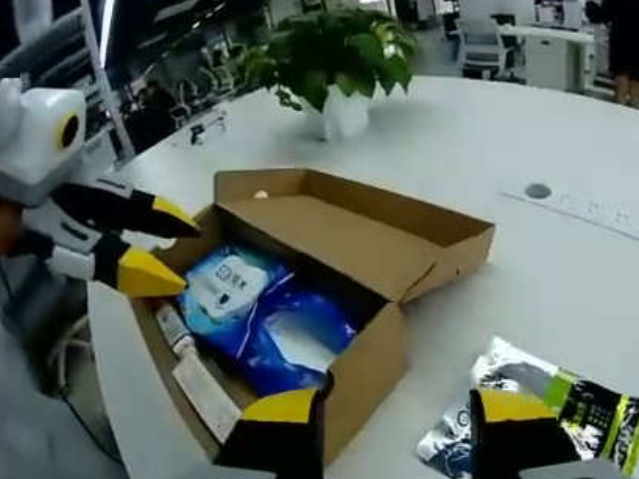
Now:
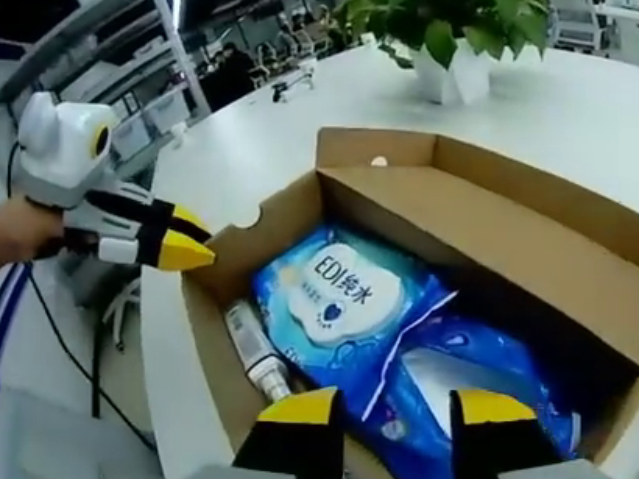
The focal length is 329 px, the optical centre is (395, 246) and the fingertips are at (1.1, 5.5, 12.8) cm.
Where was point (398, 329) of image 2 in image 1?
[257, 299]
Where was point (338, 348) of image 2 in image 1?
[228, 321]
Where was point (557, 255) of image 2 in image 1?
[368, 245]
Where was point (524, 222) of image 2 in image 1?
[357, 227]
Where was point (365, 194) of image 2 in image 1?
[246, 220]
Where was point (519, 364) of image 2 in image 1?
[328, 311]
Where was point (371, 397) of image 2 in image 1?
[241, 343]
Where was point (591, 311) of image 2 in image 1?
[370, 273]
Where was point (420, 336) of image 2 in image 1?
[271, 302]
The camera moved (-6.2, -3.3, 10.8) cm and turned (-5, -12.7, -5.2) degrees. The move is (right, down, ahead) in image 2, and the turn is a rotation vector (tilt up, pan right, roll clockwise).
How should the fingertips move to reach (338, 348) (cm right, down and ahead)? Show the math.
Match in image 1: (228, 321)
Lens distortion: significant, but it mostly cancels in the depth
Corrected for the turn = (228, 321) rotated by (5, 12.7, 5.2) degrees = (309, 276)
Disparity in y = 276 - 348 = -72 px
Pixels from centre = 276 - 246 = 30 px
Depth = (focal length * move down - pixels from centre * move ahead) / disparity = (329 * (-3.3) - 30 * 10.8) / (-72) = (-1085.7 - 324) / (-72) = -1409.7 / (-72) = 19.6 cm
Right of the camera ~ -3.5 cm
Down from the camera ~ 6.4 cm
Offset = (right, down, depth) - fingertips = (-3.5, 6.4, 19.6) - (1.1, 5.5, 12.8) = (-4.6, 0.9, 6.8) cm
If I closed now, would that point be between the fingertips? no
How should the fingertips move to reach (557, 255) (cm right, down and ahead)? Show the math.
Match in image 1: (368, 245)
Lens distortion: too large to triangulate
Depth ~ 19.8 cm
Right of the camera ~ 10.7 cm
Down from the camera ~ 0.5 cm
Offset = (right, down, depth) - fingertips = (10.7, 0.5, 19.8) - (1.1, 5.5, 12.8) = (9.6, -5.0, 7.0) cm
If I closed now, would that point be between the fingertips? no
